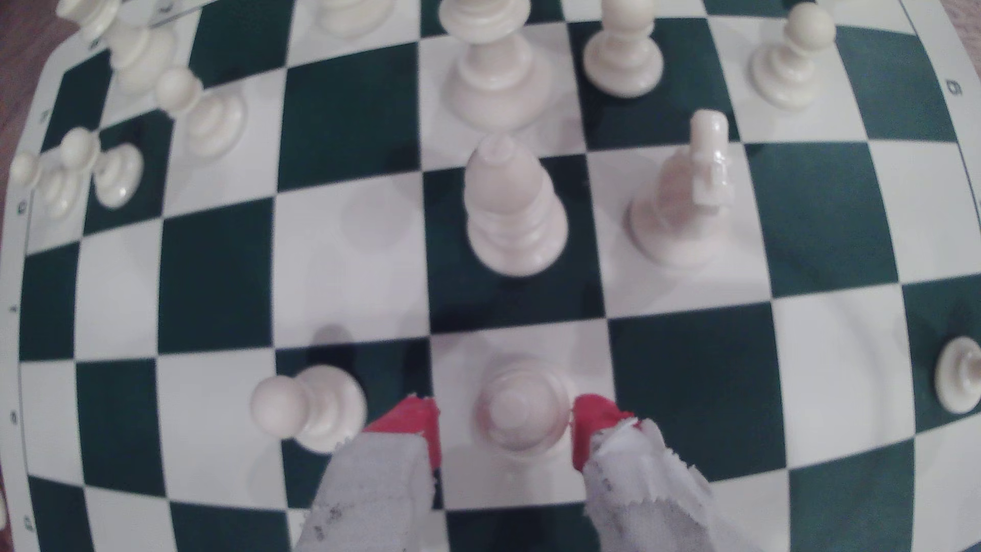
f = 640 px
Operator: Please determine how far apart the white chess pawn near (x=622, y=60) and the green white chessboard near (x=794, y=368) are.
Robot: 0.078m
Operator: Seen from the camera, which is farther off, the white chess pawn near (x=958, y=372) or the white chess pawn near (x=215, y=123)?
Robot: The white chess pawn near (x=215, y=123)
